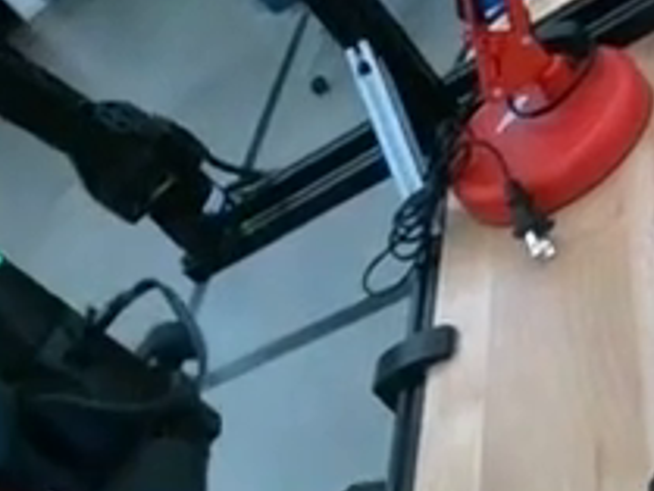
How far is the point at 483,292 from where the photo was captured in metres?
0.635

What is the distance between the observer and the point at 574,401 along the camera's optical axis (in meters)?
0.511

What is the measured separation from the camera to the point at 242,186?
93.8 centimetres

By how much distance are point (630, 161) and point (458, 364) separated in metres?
0.168

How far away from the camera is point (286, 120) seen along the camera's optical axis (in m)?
3.450

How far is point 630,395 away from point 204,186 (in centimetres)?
51.1

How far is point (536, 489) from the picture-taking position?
48.6 cm

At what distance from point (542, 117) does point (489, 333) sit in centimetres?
16.0

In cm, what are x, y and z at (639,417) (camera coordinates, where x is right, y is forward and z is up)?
(15.2, 47.4, -8.3)

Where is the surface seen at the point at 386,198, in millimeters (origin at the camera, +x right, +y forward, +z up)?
(49, 812, 36)

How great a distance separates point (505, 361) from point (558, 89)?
0.660ft

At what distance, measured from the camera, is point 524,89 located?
26.64 inches

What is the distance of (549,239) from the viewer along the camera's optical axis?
0.616 m

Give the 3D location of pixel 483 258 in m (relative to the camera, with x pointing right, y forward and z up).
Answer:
(0.104, 0.661, -0.009)

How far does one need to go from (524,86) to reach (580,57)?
0.047m

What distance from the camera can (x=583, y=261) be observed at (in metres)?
0.587

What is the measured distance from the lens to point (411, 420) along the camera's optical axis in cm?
59.3
